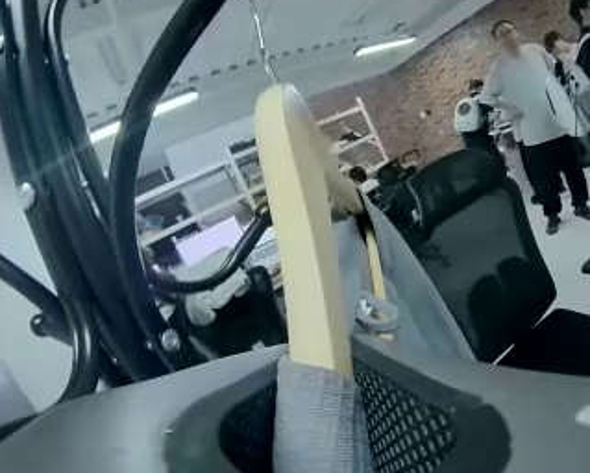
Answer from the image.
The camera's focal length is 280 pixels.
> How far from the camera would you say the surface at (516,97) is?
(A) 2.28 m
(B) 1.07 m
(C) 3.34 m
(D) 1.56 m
(D) 1.56 m
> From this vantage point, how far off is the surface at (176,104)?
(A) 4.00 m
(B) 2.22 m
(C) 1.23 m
(B) 2.22 m
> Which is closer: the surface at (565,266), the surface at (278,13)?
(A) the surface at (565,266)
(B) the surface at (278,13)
(A) the surface at (565,266)
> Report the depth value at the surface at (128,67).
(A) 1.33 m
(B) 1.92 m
(B) 1.92 m
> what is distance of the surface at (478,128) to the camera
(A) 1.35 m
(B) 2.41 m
(B) 2.41 m
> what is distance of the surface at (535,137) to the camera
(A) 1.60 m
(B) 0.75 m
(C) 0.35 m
(A) 1.60 m
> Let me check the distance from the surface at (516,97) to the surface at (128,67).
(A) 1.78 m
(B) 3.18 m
(B) 3.18 m
